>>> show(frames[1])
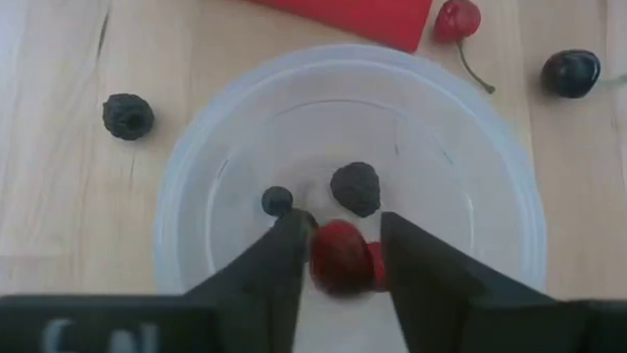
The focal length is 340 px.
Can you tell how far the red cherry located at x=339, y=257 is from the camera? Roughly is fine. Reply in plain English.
Its depth is about 10 cm.
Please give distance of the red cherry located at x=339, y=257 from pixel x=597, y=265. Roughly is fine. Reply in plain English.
Approximately 17 cm.
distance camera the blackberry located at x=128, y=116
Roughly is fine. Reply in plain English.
Depth: 17 cm.
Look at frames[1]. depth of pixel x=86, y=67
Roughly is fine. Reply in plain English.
That's 19 cm.
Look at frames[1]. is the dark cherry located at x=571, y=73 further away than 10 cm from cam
yes
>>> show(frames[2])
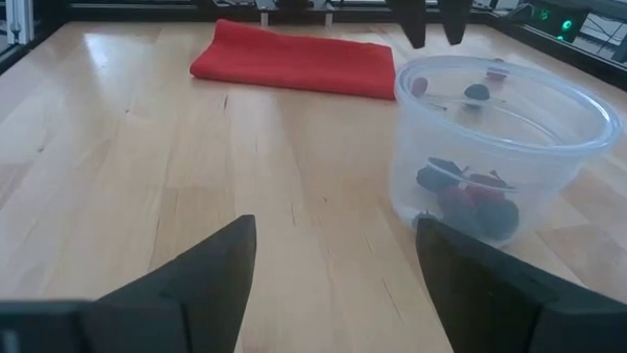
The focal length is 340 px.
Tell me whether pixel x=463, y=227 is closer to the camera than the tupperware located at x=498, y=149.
no
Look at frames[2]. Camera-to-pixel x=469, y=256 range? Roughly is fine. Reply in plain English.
About 8 cm from the camera.
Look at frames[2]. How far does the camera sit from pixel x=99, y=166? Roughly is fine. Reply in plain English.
Roughly 25 cm.
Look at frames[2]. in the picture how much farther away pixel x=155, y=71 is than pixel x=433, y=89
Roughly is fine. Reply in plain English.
Pixel x=155, y=71 is 17 cm farther back.
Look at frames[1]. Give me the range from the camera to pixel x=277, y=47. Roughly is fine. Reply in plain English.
Somewhere near 20 cm.
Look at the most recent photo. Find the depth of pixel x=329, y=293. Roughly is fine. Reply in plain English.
Its depth is about 18 cm.
